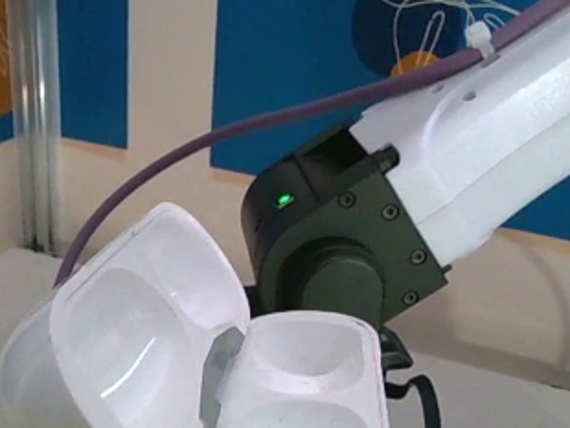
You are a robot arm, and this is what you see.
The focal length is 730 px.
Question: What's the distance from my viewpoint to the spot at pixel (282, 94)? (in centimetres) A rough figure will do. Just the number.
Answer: 79

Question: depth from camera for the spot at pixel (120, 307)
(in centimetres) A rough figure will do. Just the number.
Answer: 7

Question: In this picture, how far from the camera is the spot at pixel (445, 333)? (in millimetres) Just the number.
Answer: 802

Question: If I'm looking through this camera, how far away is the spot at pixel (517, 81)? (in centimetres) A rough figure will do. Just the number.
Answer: 26

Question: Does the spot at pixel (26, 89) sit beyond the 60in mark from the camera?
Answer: nope

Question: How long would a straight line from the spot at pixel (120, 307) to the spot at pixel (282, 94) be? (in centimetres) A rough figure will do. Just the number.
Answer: 73

